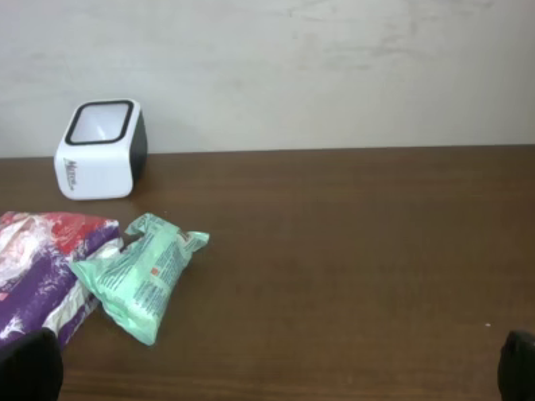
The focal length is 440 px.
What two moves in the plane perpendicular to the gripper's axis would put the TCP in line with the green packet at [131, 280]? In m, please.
left: 0.110 metres, then down: 0.126 metres
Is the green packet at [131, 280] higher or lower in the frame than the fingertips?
higher
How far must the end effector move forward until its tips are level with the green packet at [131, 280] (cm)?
20.1 centimetres
